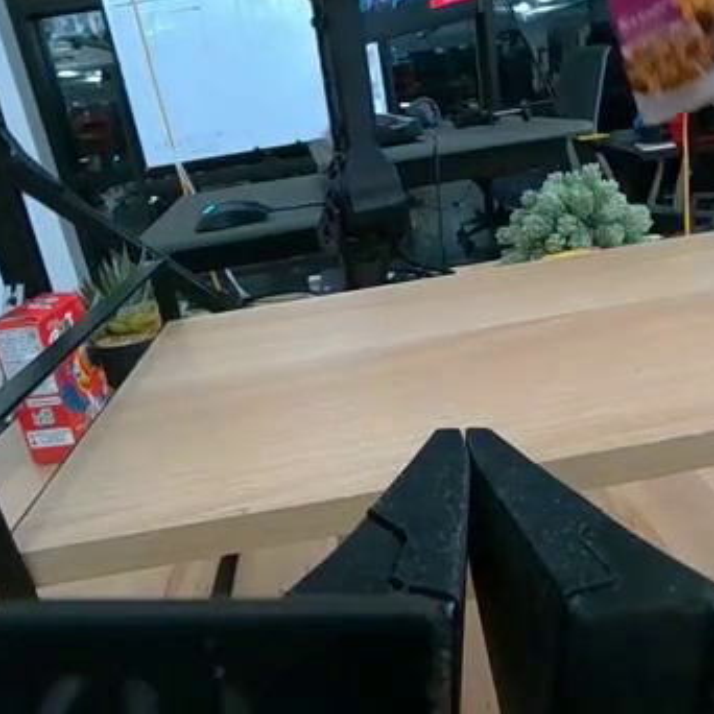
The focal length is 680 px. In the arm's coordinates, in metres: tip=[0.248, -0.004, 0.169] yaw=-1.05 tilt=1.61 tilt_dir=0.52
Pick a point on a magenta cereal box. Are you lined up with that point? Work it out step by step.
Magenta cereal box: at (700, 13)
Spot straight below the gripper: (487, 646)
Offset right in the image: about 0.137 m
Offset up in the image: about 0.239 m
Image right, in the arm's axes = (cos(yaw), sin(yaw)) = (cos(-1.05), sin(-1.05)) = (0.498, -0.867)
Image up, in the arm's axes = (-sin(yaw), cos(yaw)) = (0.867, 0.498)
Move = offset right * image right + offset up * image up = 0.137 * (0.498, -0.867) + 0.239 * (0.867, 0.498) = (0.275, 0.000) m
Goal = tip + move = (0.248, -0.004) + (0.275, 0.000) = (0.523, -0.004) m
Length of the move = sqrt(0.275^2 + 0.000^2) = 0.275 m
Lined up (within 0.02 m)? 0.275 >= 0.02, so no
